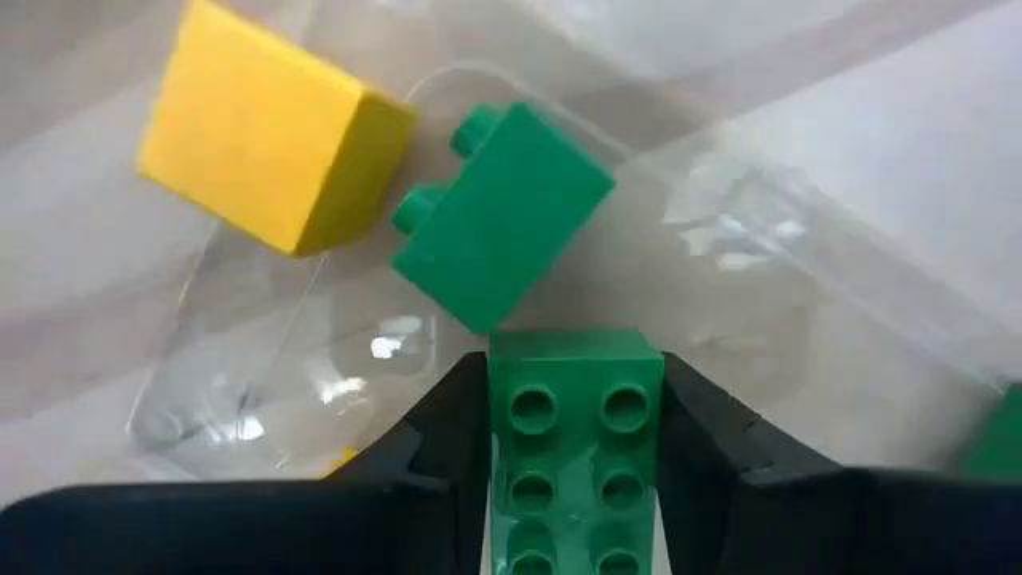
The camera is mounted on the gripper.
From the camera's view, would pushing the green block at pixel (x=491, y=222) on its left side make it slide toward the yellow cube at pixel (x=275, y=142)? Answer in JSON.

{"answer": "no"}

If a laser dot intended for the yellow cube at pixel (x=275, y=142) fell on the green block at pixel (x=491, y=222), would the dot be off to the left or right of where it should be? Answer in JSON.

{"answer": "right"}

